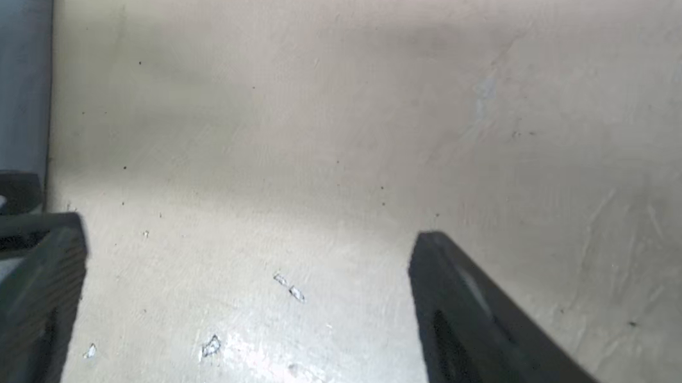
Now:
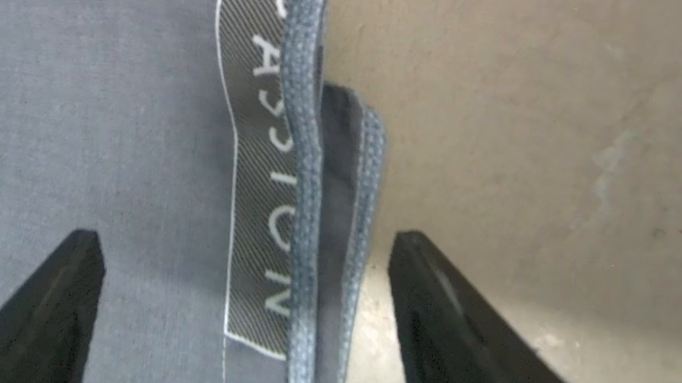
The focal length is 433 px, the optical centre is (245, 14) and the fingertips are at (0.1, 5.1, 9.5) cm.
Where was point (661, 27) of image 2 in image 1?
[515, 6]
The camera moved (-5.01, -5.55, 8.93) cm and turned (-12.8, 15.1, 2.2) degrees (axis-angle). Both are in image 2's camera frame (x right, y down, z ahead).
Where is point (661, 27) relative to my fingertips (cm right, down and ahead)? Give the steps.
Match in image 1: (515, 6)
Lens distortion: small
With the camera's turn undone = (515, 6) rotated by (12.8, -15.1, -2.2) degrees = (379, -94)
Shift in x = 379 − 661 = -282 px
Pixels from centre = 379 − 245 = 134 px
Depth = (focal length × move right − pixels from centre × move ahead) ÷ shift = (433 × (-5.01) − 134 × 8.93) ÷ (-282) = (-2169.33 − 1196.62) ÷ (-282) = -3365.95 ÷ (-282) = 11.9 cm
Right of the camera = (x − centre x) × depth ÷ focal length = (661 − 245) × 11.9 ÷ 433 = 11.4 cm
Down from the camera = (y − centre y) × depth ÷ focal length = (27 − 14) × 11.9 ÷ 433 = 0.4 cm
Offset = (right, down, depth) − fingertips = (11.4, 0.4, 11.9) − (0.1, 5.1, 9.5) = (11.3, -4.7, 2.4) cm
If I closed now, would that point be between the fingertips? no
